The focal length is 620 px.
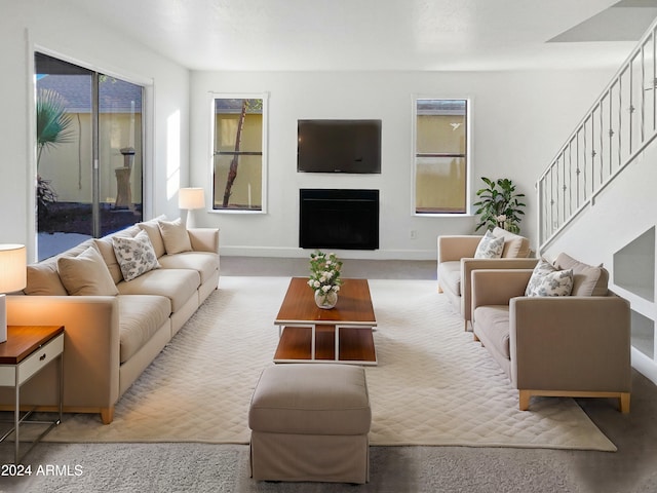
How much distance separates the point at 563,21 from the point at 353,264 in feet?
14.1

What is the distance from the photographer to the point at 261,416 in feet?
9.18

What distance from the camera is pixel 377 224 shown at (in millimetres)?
9453

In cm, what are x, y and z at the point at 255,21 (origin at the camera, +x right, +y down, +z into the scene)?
(-72, -222, 611)

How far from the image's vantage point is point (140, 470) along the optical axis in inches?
115

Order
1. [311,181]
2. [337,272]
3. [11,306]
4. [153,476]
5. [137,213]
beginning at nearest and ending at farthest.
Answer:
[153,476] → [11,306] → [337,272] → [137,213] → [311,181]

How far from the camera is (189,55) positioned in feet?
26.7

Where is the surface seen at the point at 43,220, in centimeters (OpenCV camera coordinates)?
(-248, -23, 541)

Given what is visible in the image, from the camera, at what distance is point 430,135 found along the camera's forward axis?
9422mm

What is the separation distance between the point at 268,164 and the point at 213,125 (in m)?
1.07

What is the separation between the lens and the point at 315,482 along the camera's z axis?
112 inches

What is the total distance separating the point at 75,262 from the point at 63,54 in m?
2.30

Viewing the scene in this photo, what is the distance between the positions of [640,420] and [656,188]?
5.06 ft

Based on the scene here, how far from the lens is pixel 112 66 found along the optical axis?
6.53m

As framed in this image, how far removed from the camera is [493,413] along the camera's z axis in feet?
12.0

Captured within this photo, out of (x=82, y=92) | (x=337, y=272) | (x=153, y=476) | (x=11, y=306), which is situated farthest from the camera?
(x=82, y=92)

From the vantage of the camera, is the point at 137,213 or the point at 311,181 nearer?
the point at 137,213

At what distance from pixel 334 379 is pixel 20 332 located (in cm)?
171

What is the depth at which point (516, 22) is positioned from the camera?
6.12 m

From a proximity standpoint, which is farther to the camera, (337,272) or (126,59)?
(126,59)

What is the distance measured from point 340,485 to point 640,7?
5.77 metres

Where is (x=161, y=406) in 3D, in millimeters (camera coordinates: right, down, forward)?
(-1001, 957, 3725)
